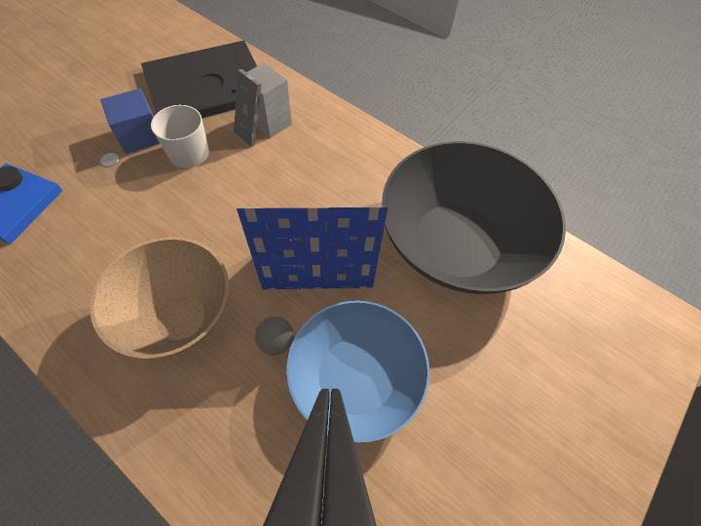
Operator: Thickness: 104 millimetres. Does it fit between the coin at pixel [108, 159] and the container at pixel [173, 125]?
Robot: No.
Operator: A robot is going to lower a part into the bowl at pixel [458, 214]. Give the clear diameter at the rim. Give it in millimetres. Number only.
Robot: 210
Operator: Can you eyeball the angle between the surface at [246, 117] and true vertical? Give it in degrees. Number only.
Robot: 18
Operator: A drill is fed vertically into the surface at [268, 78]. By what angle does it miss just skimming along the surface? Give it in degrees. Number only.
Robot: 90
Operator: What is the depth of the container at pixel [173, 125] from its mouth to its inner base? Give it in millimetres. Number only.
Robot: 56
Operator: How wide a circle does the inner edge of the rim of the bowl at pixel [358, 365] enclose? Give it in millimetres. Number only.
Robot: 143
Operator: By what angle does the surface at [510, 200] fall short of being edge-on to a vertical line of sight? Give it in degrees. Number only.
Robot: 42
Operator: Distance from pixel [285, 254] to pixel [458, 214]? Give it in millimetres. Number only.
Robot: 258
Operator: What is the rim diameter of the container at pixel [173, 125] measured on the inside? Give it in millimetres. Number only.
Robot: 63
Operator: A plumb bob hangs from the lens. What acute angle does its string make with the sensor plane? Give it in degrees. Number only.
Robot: 61
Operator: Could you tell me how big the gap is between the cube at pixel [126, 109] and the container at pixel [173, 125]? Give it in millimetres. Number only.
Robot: 11
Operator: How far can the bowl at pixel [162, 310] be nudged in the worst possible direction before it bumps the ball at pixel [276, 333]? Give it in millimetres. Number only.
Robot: 41
